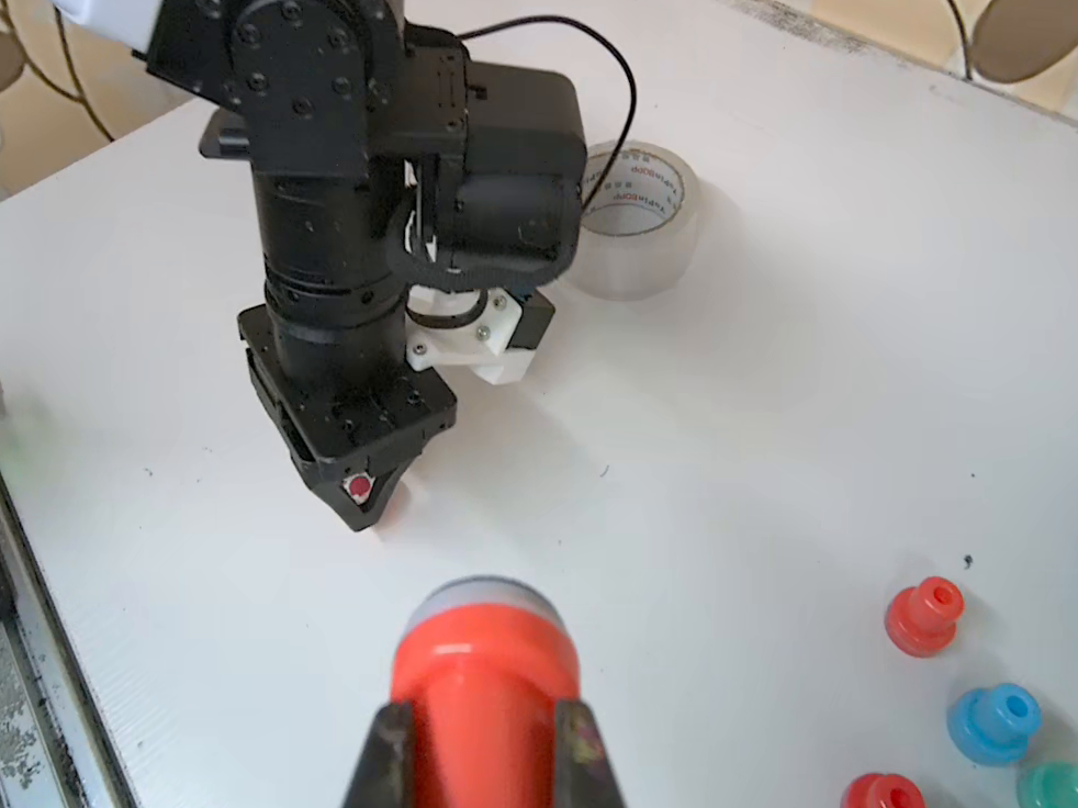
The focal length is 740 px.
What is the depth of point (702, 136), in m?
0.58
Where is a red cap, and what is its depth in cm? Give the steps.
Location: (922, 616)
Endpoints: (897, 645), (956, 586)
Size in the image = √((956 - 897)² + (645 - 586)²) = 83 px
Actual size ≈ 3.6 cm
Depth = focal length × actual size / size in the image = 740 × 3.6 / 83 = 32.1 cm
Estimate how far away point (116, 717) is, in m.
0.36
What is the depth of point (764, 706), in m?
0.33
